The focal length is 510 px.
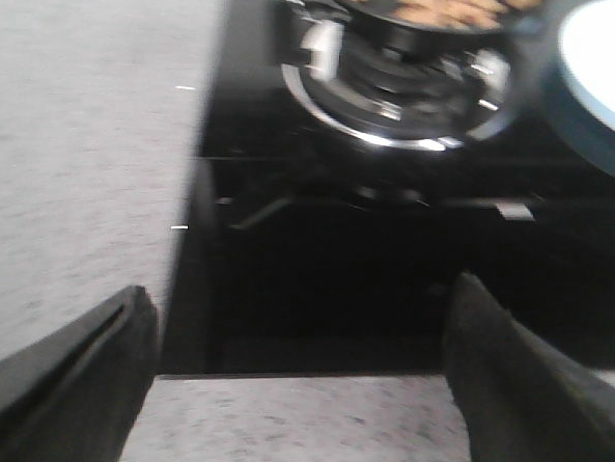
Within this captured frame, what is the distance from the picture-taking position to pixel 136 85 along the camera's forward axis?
0.375 m

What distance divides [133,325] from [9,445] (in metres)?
0.033

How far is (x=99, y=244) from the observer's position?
0.294 meters

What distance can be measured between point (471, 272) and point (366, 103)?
0.139 m

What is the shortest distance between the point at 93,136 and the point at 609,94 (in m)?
0.361

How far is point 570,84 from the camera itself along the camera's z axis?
0.371 m

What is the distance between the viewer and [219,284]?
0.916 ft

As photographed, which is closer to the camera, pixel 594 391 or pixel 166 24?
pixel 594 391

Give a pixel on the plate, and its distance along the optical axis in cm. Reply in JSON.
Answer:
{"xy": [610, 65], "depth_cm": 38.8}

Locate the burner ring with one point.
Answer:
(398, 132)

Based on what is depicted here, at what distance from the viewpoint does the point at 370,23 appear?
28.8 cm

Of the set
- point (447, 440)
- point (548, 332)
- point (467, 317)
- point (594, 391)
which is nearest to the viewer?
point (594, 391)

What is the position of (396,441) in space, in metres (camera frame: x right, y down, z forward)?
(0.041, 0.097, 0.238)

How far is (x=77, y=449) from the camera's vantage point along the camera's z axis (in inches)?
3.15

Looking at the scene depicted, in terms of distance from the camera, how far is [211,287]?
278 millimetres

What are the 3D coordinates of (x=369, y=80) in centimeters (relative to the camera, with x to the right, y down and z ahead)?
(4.3, -10.4, 34.8)

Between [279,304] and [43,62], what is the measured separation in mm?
272

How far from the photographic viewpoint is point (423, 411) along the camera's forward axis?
0.246m

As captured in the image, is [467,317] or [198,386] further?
[198,386]
